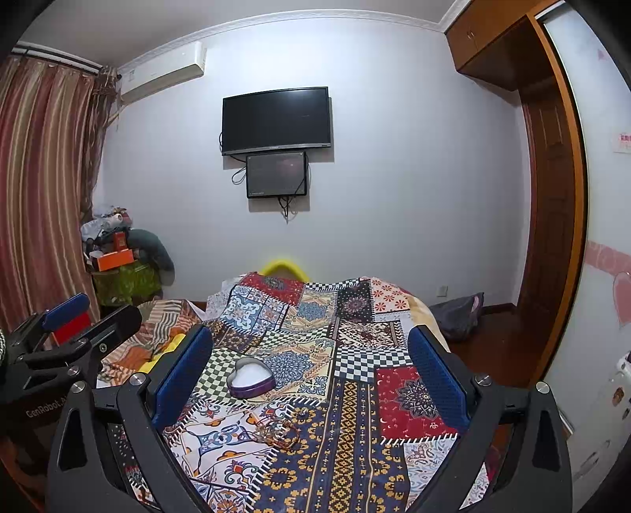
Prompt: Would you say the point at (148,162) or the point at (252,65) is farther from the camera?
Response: the point at (148,162)

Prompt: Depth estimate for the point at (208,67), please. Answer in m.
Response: 1.34 metres

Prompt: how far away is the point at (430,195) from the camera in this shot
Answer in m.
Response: 1.52 metres

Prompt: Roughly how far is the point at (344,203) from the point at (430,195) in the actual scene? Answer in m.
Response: 0.63 metres

